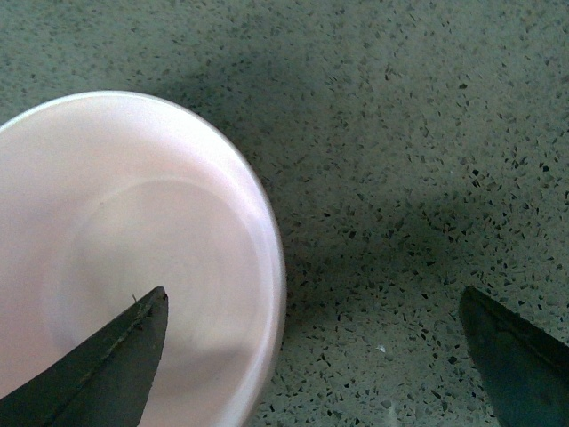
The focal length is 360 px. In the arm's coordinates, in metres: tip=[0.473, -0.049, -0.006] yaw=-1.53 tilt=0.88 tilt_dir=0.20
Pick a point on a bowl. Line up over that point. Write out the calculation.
Bowl: at (129, 197)
Going straight down, the gripper lands at: (320, 306)
Error right in the image ≈ -0.075 m
Error up in the image ≈ 0.042 m
Image right, in the arm's axes = (cos(yaw), sin(yaw)) = (cos(-1.53), sin(-1.53)) = (0.041, -0.999)
Image up, in the arm's axes = (-sin(yaw), cos(yaw)) = (0.999, 0.041)
Move = error right × image right + error up × image up = -0.075 × (0.041, -0.999) + 0.042 × (0.999, 0.041) = (0.039, 0.077) m
Target = tip + move = (0.473, -0.049) + (0.039, 0.077) = (0.512, 0.028) m
Length of the move = √(0.039² + 0.077²) = 0.086 m
Lined up before the move (within 0.02 m)? 0.086 ≥ 0.02, so no
